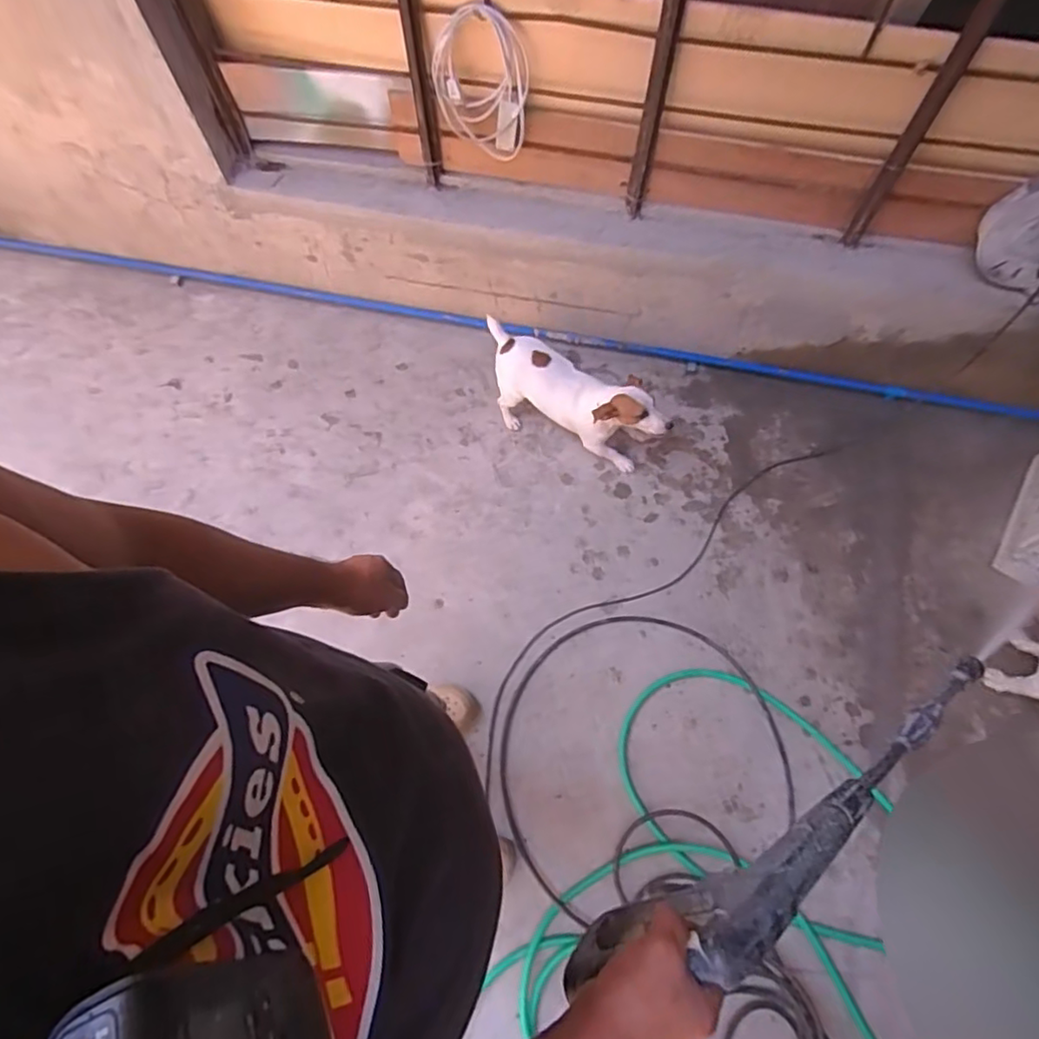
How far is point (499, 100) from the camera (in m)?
1.345
